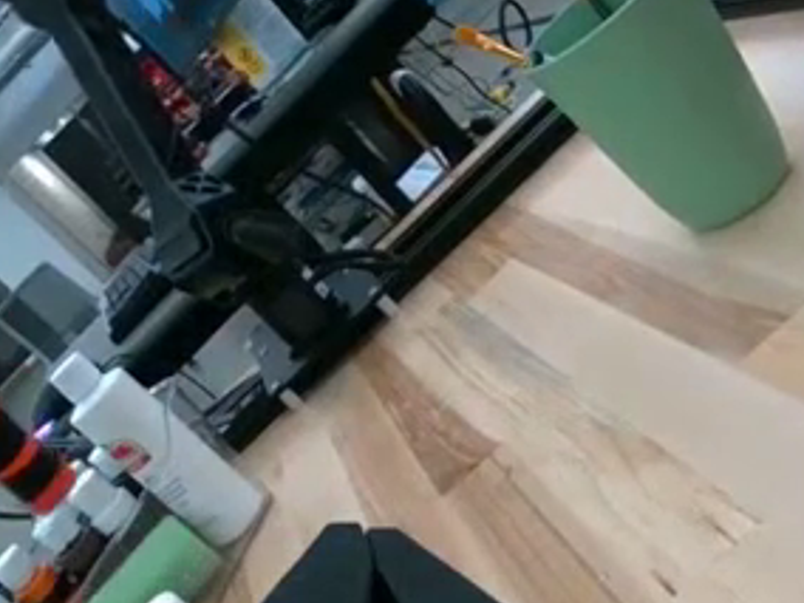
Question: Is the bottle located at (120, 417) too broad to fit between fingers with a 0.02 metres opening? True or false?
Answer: true

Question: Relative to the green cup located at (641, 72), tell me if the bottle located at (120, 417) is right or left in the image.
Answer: left

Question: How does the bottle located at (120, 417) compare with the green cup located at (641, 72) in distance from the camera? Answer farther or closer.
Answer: farther

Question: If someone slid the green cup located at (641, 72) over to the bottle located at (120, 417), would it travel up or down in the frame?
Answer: down

